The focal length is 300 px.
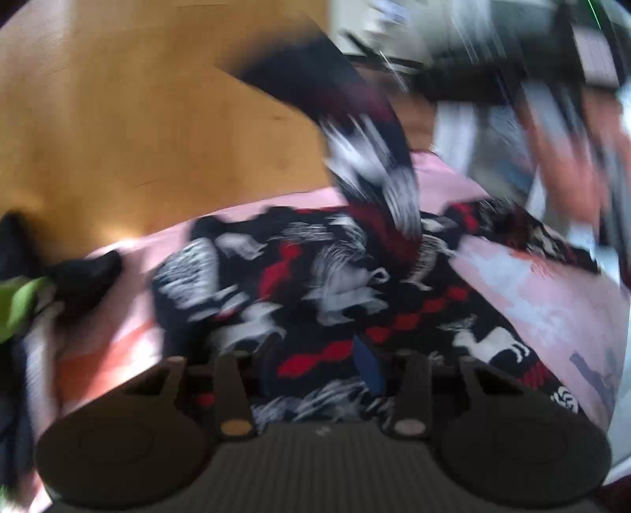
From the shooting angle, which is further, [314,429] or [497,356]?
[497,356]

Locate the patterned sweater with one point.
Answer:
[315,284]

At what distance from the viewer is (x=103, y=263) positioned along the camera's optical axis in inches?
11.43

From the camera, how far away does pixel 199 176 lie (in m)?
0.389

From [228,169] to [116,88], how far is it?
213mm

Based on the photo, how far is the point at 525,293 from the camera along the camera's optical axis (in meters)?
0.291

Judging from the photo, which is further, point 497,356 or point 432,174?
point 432,174

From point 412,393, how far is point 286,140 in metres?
0.410

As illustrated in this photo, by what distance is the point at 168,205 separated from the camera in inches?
15.46

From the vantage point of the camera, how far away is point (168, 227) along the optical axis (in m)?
0.412

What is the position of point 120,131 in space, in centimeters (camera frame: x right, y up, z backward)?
(-27.5, 19.1, -29.7)

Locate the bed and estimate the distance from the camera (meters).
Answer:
(552,299), 0.284 meters

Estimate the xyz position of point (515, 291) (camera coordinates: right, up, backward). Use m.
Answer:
(0.224, -0.022, -0.292)

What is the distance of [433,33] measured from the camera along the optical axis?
1.435 ft

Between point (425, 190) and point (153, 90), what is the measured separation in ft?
1.598

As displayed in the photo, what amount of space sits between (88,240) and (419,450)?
1.624 ft

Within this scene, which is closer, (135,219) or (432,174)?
(135,219)

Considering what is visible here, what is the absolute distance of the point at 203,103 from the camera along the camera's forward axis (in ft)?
1.072

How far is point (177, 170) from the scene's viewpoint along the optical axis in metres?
0.371
